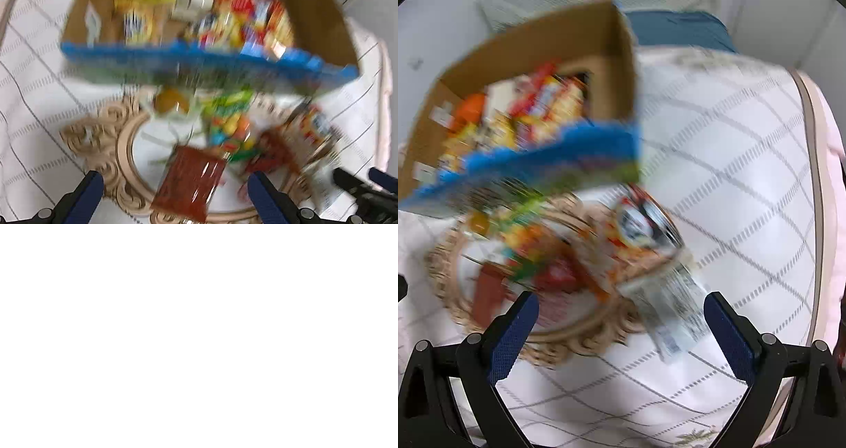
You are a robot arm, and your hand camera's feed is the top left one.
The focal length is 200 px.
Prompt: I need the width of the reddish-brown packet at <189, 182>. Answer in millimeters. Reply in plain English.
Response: The breadth of the reddish-brown packet at <189, 182> is about 63 millimeters.

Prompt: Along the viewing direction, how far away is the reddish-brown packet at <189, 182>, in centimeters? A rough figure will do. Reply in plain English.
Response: The depth of the reddish-brown packet at <189, 182> is 22 centimeters.

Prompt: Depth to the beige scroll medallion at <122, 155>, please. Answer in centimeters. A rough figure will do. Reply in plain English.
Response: The depth of the beige scroll medallion at <122, 155> is 23 centimeters.

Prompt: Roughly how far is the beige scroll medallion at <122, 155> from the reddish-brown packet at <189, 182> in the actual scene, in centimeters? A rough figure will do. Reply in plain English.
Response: The reddish-brown packet at <189, 182> lies at a distance from the beige scroll medallion at <122, 155> of about 9 centimeters.

